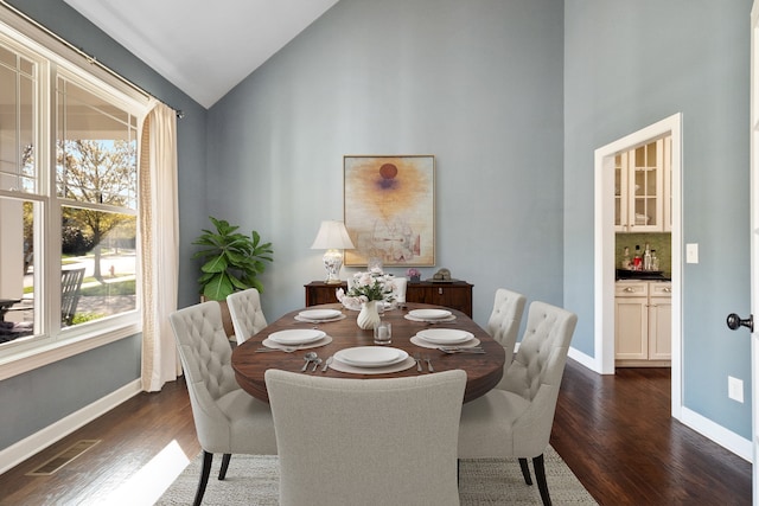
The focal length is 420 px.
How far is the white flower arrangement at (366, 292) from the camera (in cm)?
210.4
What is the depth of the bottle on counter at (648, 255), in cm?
442.6
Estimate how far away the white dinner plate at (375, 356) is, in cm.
155.1
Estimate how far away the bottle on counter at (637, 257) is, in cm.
443.0
